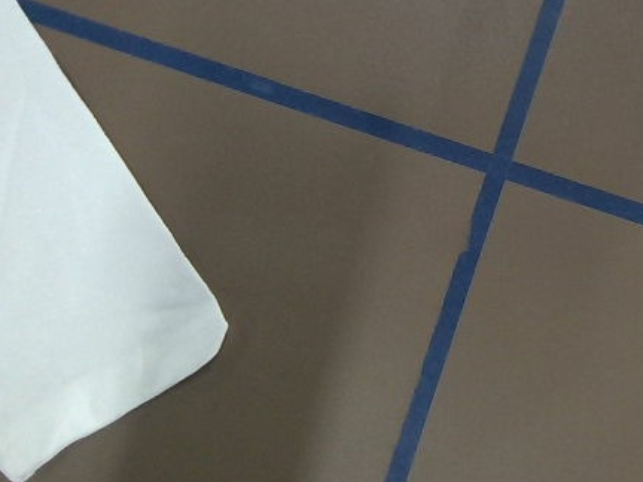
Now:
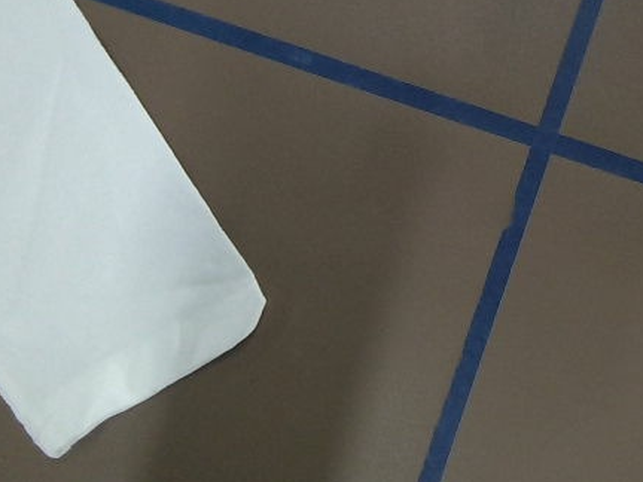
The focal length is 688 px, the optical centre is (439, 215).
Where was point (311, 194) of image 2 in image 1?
[273, 220]
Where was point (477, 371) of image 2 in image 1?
[435, 390]
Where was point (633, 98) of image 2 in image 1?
[583, 127]
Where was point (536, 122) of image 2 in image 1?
[491, 150]
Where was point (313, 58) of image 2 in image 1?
[274, 88]
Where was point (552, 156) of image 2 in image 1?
[506, 183]
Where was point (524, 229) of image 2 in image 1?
[480, 253]
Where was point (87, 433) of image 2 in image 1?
[51, 457]
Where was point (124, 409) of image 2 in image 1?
[88, 433]
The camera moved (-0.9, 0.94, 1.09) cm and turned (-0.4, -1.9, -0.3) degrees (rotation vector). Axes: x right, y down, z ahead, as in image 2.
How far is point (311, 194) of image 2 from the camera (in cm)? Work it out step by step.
Same point in image 1: (273, 220)
Lens distortion: small
With the camera's turn undone = (273, 220) rotated by (0.4, 1.9, 0.3) degrees = (297, 214)
Disparity in y = 214 − 194 = 20 px
Pixels from centre = 214 − 215 = -1 px
Depth = (focal length × move down − pixels from centre × move ahead) ÷ disparity = (688 × 0.94 − (-1) × 1.09) ÷ 20 = (646.72 − (-1.09)) ÷ 20 = 647.81 ÷ 20 = 32.4 cm
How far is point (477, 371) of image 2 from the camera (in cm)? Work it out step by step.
Same point in image 1: (435, 390)
Lens distortion: small
With the camera's turn undone = (435, 390) rotated by (0.4, 1.9, 0.3) degrees = (457, 385)
Disparity in x = 457 − 477 = -20 px
Pixels from centre = 457 − 439 = 18 px
Depth = (focal length × move right − pixels from centre × move ahead) ÷ disparity = (688 × (-0.9) − 18 × 1.09) ÷ (-20) = (-619.2 − 19.62) ÷ (-20) = -638.82 ÷ (-20) = 31.9 cm
